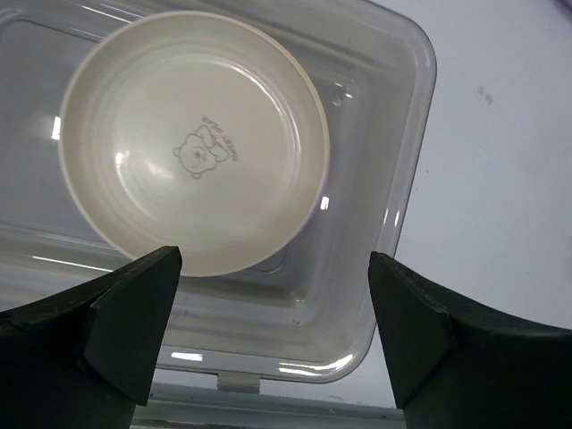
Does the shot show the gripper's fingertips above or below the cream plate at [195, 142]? Below
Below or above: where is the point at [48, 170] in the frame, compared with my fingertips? Above
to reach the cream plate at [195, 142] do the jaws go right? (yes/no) No
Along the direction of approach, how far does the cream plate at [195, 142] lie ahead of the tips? 14.8 centimeters
